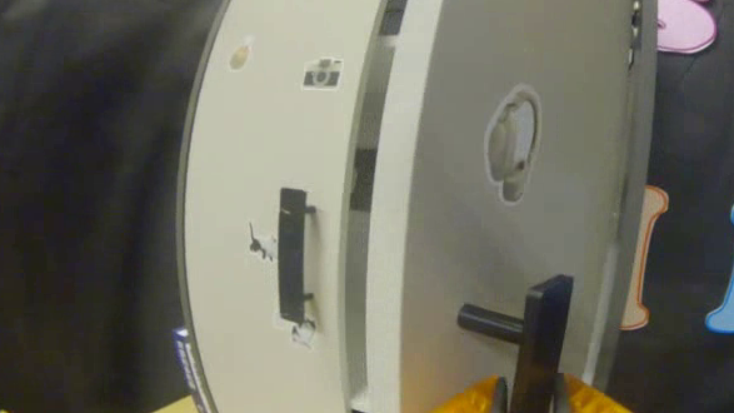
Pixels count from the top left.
If I'm looking through this camera, how far away is the spot at pixel column 255, row 392? I need it in m. Answer in JSON.

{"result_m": 0.511}

If I'm looking through this camera, how far away is the spot at pixel column 375, row 95? I need it in m. Answer in JSON.

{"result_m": 0.407}

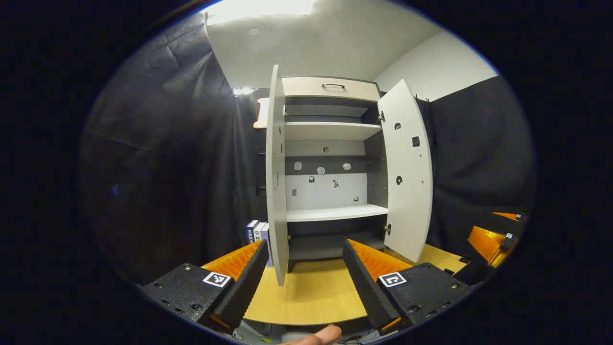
If I'm looking through this camera, how far away is the spot at pixel column 198, row 90? I need it in m. Answer in JSON.

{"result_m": 0.486}

If I'm looking through this camera, how far away is the spot at pixel column 329, row 201? I need it in m. Answer in JSON.

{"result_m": 0.905}

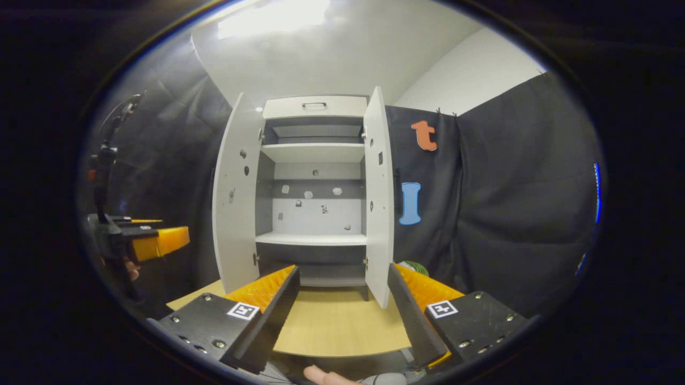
If I'm looking through this camera, how far away is the spot at pixel column 485, row 216? I need it in m. Answer in JSON.

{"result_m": 0.859}

If I'm looking through this camera, how far away is the spot at pixel column 455, row 262? I need it in m. Answer in JSON.

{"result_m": 1.072}

